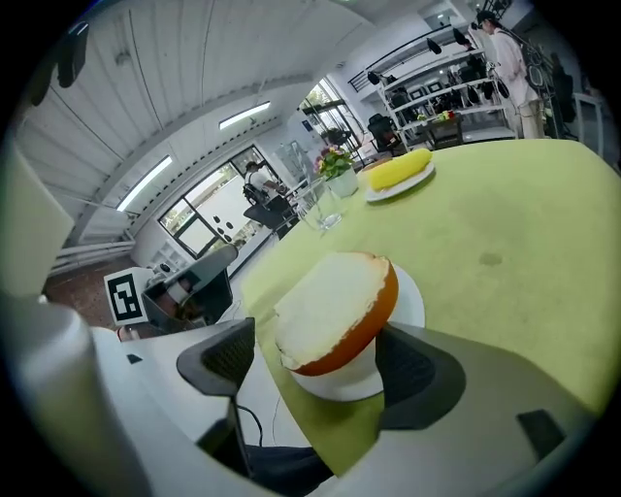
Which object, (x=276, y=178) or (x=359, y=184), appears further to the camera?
(x=276, y=178)

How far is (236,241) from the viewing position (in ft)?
12.936

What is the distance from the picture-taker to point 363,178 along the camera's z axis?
1.512 feet

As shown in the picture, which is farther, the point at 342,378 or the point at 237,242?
the point at 237,242

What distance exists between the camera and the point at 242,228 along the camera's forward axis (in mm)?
4076

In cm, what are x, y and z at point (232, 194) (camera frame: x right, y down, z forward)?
(-232.2, -160.0, 378.7)

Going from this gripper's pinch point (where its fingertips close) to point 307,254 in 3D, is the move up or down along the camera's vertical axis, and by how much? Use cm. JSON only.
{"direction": "up", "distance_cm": 4.2}

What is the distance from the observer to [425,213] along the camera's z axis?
0.179 metres

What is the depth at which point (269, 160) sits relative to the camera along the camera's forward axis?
396.7 cm

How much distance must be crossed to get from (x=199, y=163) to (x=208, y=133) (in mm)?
1018

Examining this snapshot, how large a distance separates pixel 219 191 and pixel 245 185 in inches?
80.51

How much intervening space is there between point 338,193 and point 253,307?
374mm

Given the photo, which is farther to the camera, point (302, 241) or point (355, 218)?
point (302, 241)

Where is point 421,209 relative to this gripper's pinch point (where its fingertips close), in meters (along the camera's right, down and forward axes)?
(0.174, -0.115, 0.083)

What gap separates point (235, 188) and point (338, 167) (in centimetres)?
444.1

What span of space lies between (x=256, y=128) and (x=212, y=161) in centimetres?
161.6

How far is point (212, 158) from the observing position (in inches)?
119.74

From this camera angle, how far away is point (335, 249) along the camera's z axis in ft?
0.833

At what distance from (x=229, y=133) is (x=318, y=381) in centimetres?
457.8

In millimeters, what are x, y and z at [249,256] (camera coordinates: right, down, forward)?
(-1838, 207, 4093)

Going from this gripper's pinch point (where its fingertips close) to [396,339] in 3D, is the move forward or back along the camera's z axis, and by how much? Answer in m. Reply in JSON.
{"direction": "back", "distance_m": 0.021}

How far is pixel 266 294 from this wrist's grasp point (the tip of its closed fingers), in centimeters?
20.2

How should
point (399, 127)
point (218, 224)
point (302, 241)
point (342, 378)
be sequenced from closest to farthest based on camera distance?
point (342, 378), point (302, 241), point (399, 127), point (218, 224)

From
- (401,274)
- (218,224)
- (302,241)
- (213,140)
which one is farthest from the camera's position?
(218,224)

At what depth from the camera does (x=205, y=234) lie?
3.560 m

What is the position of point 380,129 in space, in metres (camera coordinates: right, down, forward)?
(1.425, -2.507, 2.376)

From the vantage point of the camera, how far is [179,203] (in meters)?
3.054
